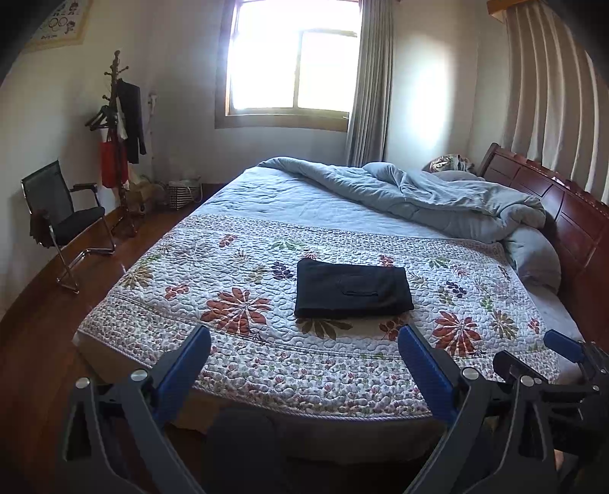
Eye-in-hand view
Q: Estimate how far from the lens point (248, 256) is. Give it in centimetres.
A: I'd estimate 79.3 cm.
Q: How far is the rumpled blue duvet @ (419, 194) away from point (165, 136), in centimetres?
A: It comes to 275.4 cm.
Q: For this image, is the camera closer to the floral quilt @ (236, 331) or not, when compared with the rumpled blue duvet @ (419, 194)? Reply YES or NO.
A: YES
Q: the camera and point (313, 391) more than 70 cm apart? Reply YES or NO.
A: NO
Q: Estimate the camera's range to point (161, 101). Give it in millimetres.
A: 1871 mm from the camera.
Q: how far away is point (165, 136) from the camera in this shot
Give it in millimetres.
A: Its depth is about 2154 mm.
